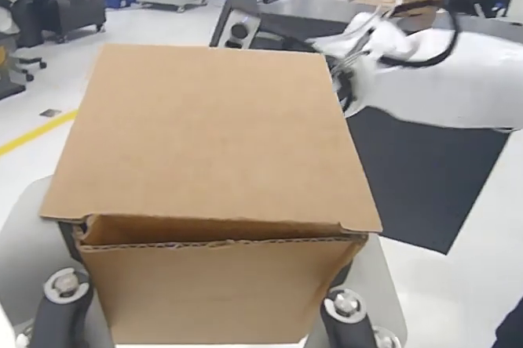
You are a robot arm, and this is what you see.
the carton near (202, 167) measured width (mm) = 87
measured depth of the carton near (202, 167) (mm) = 105
